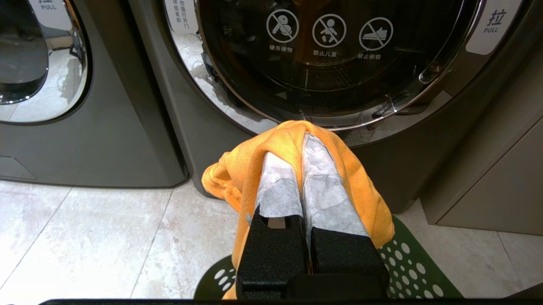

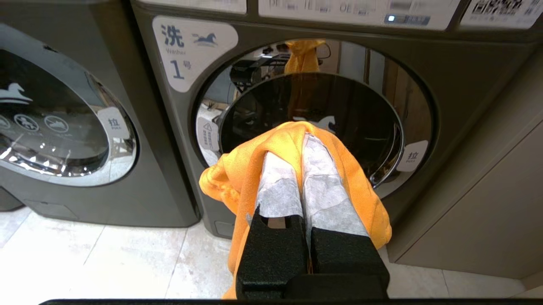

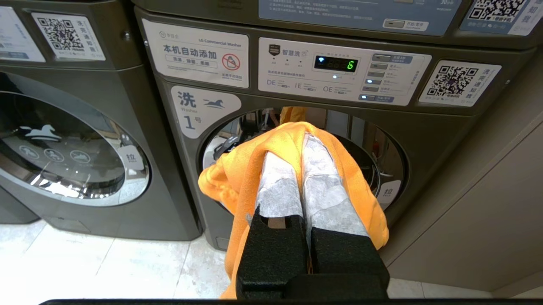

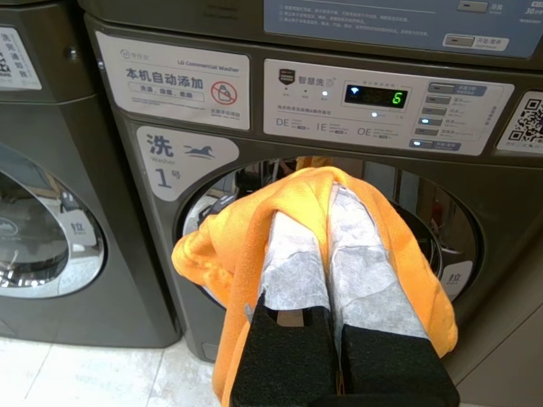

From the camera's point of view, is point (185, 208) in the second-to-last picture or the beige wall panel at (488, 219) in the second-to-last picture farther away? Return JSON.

{"value": "point (185, 208) in the second-to-last picture"}

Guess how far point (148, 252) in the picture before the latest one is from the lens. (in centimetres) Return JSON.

{"value_cm": 118}

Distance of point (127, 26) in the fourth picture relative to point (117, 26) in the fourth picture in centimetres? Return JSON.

{"value_cm": 1}

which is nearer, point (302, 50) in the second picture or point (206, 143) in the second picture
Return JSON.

{"value": "point (302, 50) in the second picture"}

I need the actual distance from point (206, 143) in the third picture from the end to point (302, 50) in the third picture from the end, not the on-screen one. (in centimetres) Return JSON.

{"value_cm": 33}

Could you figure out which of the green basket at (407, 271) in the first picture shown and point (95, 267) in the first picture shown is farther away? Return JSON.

{"value": "point (95, 267) in the first picture shown"}

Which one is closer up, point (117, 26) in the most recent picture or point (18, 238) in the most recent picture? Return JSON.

{"value": "point (117, 26) in the most recent picture"}

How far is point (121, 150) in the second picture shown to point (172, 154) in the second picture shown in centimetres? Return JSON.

{"value_cm": 13}

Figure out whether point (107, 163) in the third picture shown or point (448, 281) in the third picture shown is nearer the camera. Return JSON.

{"value": "point (107, 163) in the third picture shown"}

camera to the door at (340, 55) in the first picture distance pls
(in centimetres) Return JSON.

{"value_cm": 47}

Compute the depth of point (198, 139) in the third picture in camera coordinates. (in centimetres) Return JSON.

{"value_cm": 66}

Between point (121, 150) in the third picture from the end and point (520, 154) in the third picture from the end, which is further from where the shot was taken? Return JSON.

{"value": "point (121, 150) in the third picture from the end"}

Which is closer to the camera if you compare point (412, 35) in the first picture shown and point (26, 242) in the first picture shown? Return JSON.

{"value": "point (412, 35) in the first picture shown"}

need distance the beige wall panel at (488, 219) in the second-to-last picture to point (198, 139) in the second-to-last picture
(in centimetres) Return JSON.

{"value_cm": 83}

